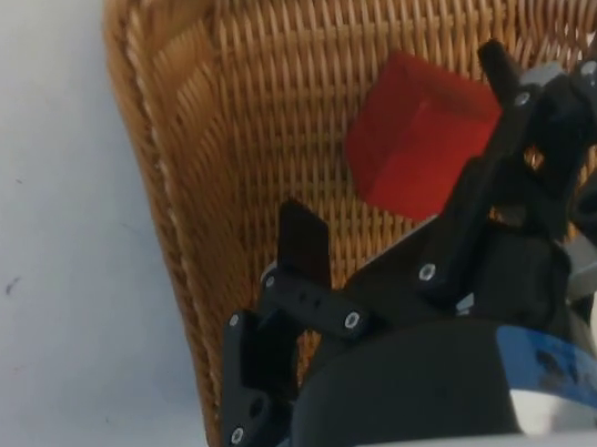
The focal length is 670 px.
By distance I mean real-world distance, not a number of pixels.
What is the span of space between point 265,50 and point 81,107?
90 mm

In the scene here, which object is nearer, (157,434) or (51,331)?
(51,331)

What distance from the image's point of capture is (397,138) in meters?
0.262

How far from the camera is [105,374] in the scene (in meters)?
0.418

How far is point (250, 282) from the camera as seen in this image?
360mm

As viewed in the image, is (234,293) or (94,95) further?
(234,293)

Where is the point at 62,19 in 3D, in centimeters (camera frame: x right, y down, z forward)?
(-9.7, -8.4, 28.2)

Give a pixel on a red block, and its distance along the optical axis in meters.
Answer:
(420,150), 0.264 meters

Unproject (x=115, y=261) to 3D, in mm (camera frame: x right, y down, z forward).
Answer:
(-97, 20, 364)

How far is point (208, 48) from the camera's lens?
0.914 ft

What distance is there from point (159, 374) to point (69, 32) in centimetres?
22.0

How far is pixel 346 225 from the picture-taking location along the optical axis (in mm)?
341

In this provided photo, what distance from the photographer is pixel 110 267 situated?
366 millimetres

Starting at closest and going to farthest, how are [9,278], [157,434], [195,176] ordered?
[195,176]
[9,278]
[157,434]

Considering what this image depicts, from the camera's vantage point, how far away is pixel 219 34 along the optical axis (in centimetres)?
27.6

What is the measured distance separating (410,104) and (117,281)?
0.649ft

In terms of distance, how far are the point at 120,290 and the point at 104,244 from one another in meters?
0.033

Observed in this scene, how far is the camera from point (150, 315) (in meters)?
0.390
